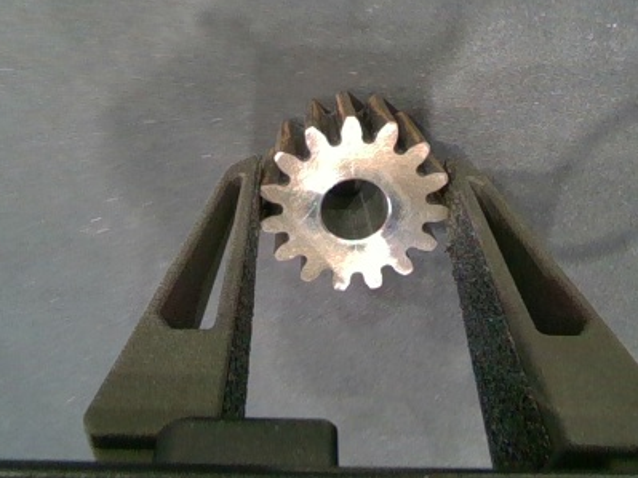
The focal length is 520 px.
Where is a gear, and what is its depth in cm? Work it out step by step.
Position in the image: (355, 173)
Edge pixels: (261, 191), (437, 191)
Apparent size = 437 - 261 = 176 px
Physical size ~ 3.9 cm
Depth = focal length * physical size / apparent size = 520 * 3.9 / 176 = 11.5 cm
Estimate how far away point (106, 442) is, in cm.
6.4
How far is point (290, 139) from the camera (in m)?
0.12
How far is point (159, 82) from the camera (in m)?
0.13
